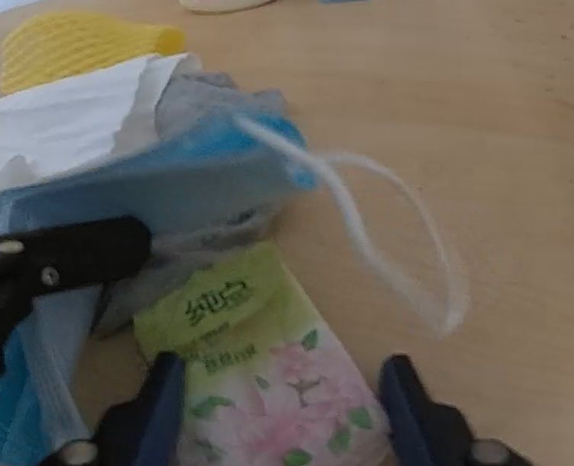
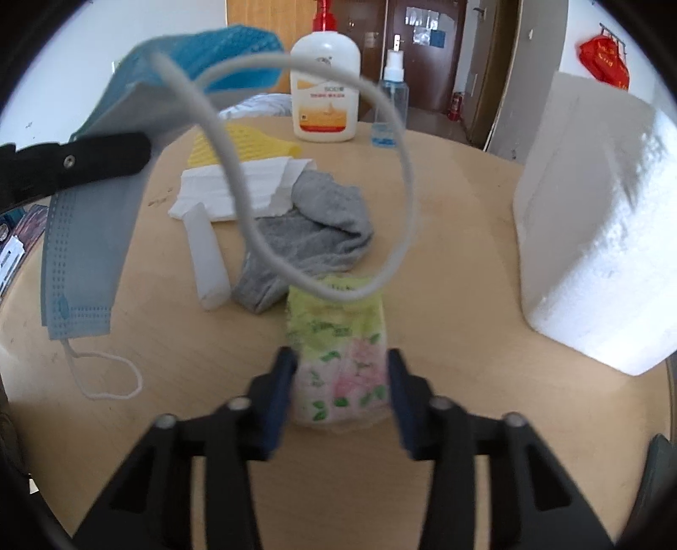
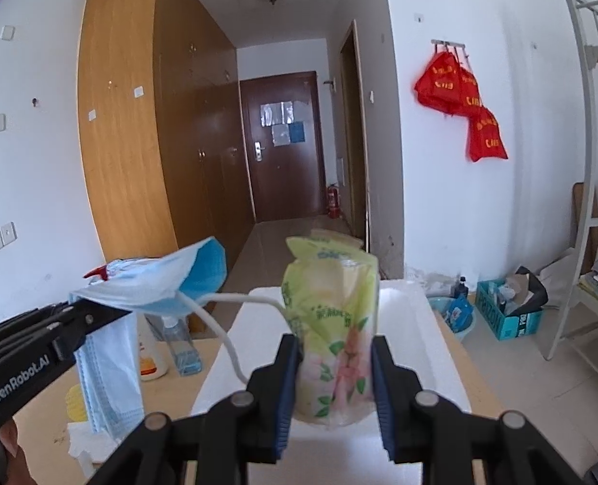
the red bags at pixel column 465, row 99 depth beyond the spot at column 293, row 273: 99.5 centimeters
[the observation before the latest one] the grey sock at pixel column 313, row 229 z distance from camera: 17.5 centimeters
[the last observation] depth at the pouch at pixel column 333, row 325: 11.3 centimeters
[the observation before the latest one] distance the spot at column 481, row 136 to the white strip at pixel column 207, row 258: 286.6 centimeters
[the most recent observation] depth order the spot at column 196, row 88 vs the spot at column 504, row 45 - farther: the spot at column 196, row 88
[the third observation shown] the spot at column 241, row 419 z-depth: 7.3 centimeters
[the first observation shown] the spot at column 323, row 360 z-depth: 11.3 centimeters
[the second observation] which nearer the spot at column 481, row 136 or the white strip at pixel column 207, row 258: the white strip at pixel column 207, row 258
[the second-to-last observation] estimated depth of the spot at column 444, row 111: 282.3 centimeters
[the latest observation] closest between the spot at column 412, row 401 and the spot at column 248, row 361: the spot at column 412, row 401
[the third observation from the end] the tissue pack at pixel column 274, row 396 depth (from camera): 10.8 centimeters
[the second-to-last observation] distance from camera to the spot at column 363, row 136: 30.4 centimeters
